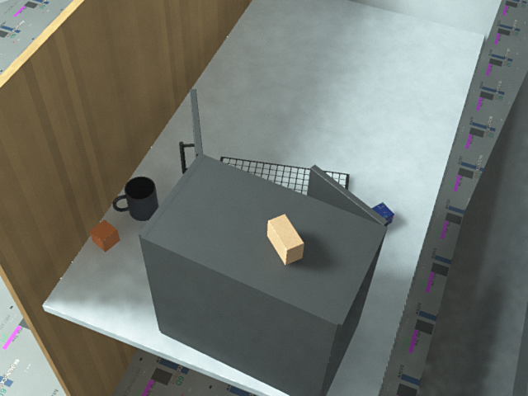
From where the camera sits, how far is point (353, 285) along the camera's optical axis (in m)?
1.146

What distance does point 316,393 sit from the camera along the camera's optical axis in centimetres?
134.4

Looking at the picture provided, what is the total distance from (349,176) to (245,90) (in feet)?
1.479

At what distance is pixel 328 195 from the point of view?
1315mm

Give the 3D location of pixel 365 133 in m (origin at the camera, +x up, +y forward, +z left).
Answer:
(0.188, 1.907, -0.296)

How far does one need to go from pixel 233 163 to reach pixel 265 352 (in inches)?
25.09

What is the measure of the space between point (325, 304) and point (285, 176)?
27.51 inches

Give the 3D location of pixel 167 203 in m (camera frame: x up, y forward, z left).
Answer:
(-0.010, 1.245, 0.184)

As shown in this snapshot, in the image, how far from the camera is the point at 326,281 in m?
1.149

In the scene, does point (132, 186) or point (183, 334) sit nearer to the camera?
point (183, 334)

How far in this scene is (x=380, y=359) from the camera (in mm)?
1475

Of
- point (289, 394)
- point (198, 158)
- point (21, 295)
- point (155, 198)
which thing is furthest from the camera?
point (155, 198)

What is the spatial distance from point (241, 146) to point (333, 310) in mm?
840

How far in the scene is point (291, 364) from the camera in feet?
4.248

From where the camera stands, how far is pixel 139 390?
93.26 inches

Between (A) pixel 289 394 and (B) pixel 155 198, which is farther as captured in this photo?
(B) pixel 155 198

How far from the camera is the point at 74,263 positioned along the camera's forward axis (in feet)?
5.274
